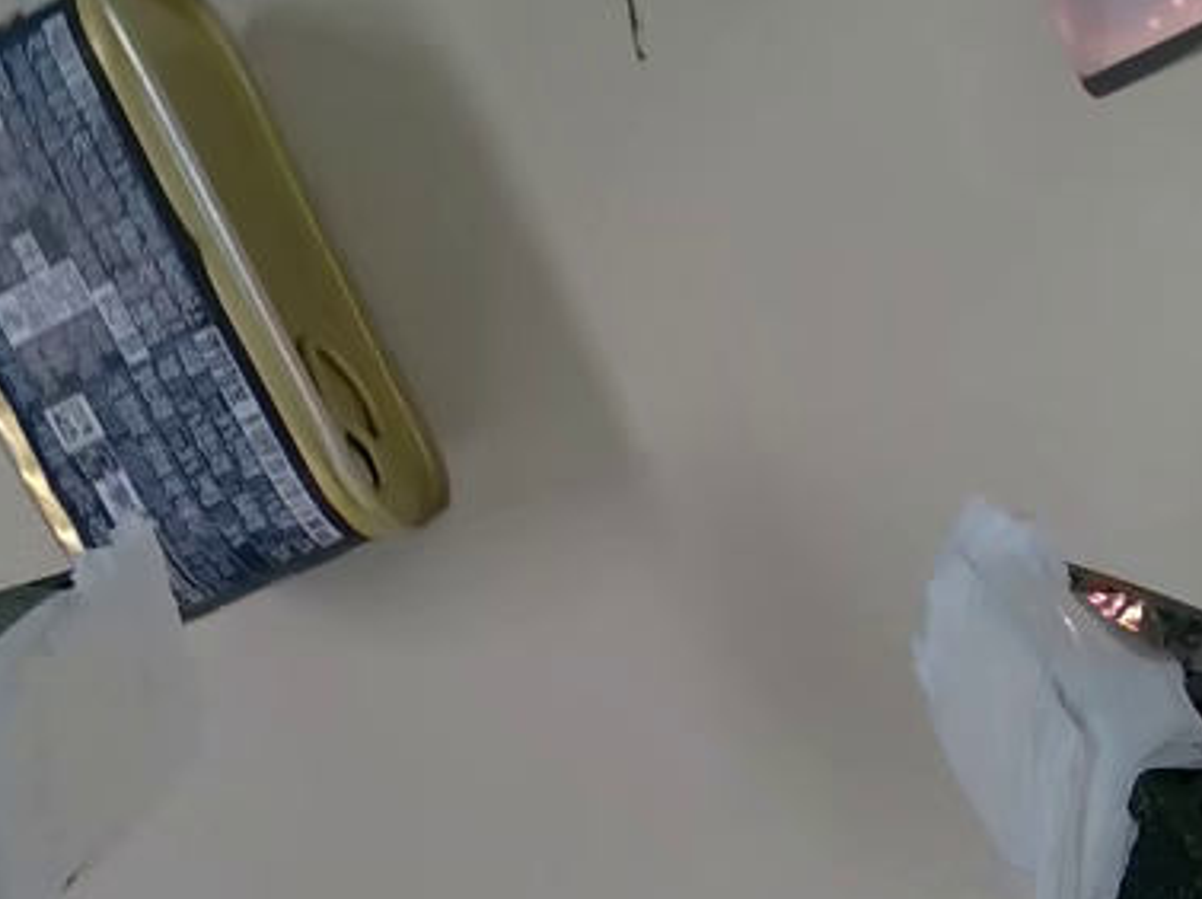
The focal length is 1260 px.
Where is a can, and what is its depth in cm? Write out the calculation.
Position in the image: (78, 183)
Opposite edges: (0, 30), (299, 568)
Apparent size = sqrt((299 - 0)^2 + (568 - 30)^2) = 616 px
Real size: about 8.9 cm
Depth = focal length * real size / apparent size = 1260 * 8.9 / 616 = 18.2 cm
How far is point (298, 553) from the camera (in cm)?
20.2
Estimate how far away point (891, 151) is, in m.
0.235
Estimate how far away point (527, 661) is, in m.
0.257
